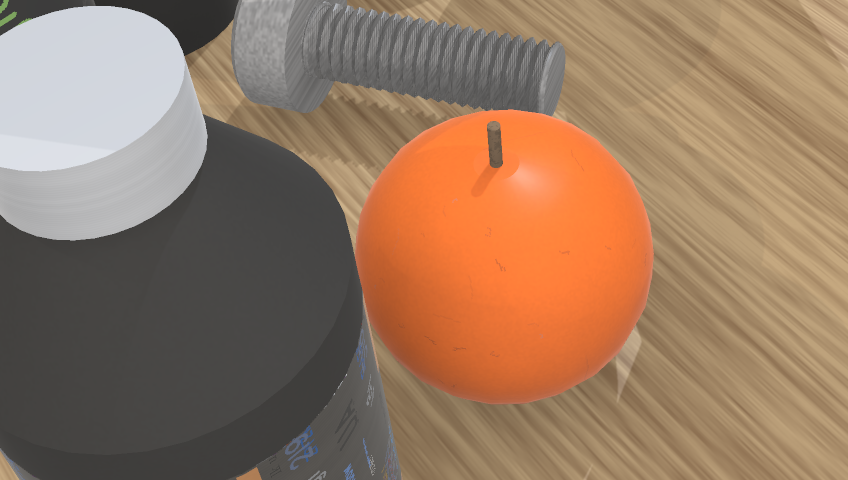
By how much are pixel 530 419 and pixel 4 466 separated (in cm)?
11.4

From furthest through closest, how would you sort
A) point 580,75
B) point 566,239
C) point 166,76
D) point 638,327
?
point 580,75 → point 638,327 → point 566,239 → point 166,76

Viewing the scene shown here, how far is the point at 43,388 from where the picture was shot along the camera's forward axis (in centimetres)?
17.4

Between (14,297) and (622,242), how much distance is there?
0.388ft

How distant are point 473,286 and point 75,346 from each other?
8.8cm

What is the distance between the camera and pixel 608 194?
0.247m

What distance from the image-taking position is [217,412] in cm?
17.5

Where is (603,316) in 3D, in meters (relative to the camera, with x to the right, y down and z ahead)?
(0.034, 0.014, 0.245)

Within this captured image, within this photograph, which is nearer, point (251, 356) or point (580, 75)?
point (251, 356)

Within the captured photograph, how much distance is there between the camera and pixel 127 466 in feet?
0.580

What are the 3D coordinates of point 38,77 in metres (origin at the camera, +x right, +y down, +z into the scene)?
(-0.049, -0.021, 0.165)

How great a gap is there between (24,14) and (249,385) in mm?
126

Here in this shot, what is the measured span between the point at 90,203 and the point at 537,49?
0.166m

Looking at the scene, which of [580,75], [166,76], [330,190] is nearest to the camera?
[166,76]

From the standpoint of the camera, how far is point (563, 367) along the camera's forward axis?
9.76 inches

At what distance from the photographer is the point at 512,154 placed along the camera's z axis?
24.7cm

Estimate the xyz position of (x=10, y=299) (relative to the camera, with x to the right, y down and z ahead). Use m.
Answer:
(-0.055, 0.008, 0.173)

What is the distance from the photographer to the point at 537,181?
24.3 cm

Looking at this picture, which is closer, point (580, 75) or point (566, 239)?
point (566, 239)

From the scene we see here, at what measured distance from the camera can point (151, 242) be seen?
0.551 ft

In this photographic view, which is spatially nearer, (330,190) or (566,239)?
(330,190)

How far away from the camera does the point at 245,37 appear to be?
315 millimetres
